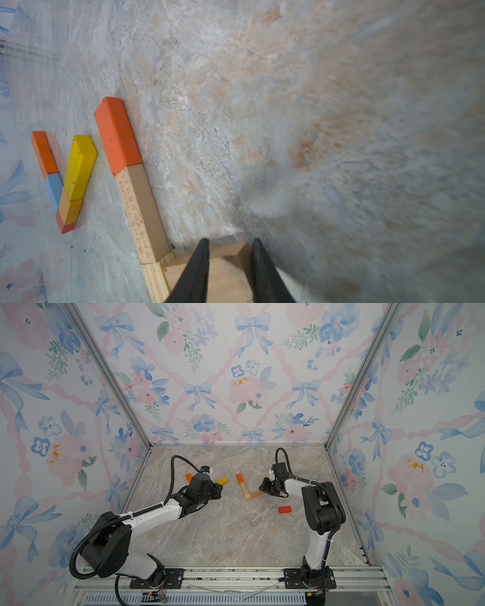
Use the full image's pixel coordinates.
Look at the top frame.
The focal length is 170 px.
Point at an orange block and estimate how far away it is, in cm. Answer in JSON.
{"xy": [116, 134], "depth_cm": 14.3}
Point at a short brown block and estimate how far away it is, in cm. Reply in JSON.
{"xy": [227, 251], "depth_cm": 10.1}
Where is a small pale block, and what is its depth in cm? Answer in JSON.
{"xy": [153, 278], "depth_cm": 13.5}
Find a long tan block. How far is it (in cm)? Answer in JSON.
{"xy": [141, 209], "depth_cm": 13.7}
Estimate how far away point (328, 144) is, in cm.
7.5
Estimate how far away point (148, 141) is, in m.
0.144
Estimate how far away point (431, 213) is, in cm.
6.0
